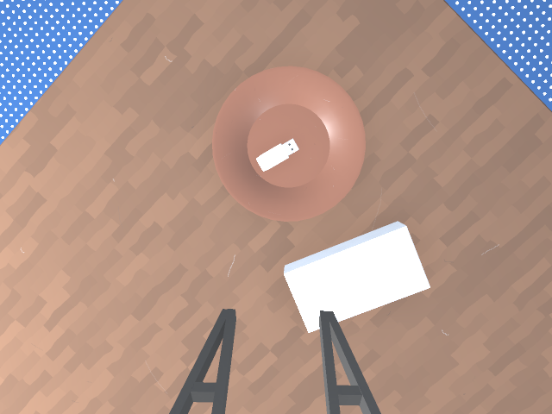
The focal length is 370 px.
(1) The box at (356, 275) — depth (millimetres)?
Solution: 345
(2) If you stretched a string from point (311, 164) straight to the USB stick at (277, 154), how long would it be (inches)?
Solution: 1.4
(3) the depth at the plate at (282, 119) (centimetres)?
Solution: 36.0
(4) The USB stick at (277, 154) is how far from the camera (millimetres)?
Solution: 354
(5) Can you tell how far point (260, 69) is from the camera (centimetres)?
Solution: 36.0
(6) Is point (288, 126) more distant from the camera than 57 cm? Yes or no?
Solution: no
